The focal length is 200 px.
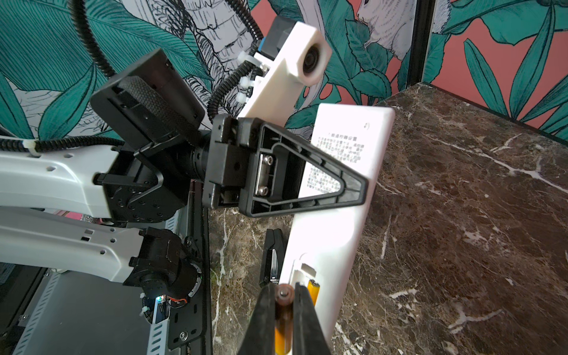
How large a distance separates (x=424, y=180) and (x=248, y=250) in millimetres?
390

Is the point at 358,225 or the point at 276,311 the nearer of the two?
the point at 276,311

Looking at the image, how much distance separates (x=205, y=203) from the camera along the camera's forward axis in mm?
144

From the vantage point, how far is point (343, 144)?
0.422ft

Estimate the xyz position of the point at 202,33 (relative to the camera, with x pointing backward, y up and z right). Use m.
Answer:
(-0.422, 0.299, -0.168)

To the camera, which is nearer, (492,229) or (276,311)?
(276,311)

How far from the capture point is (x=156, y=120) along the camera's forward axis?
0.532 ft

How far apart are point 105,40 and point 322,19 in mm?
457

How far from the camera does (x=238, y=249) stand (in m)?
0.441

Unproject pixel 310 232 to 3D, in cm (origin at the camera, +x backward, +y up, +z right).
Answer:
(-14.3, -3.3, 2.1)

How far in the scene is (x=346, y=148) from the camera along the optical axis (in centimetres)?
12.8

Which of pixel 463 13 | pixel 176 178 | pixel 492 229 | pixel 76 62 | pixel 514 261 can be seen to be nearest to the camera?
pixel 176 178

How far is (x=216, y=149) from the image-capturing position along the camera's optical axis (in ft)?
0.453

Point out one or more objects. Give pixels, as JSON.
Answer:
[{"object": "bumpy black cable", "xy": [216, 95]}]

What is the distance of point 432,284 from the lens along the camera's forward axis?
29.8cm

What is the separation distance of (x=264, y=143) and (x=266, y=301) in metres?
0.095

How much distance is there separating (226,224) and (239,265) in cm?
11.0

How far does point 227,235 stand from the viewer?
0.473 meters
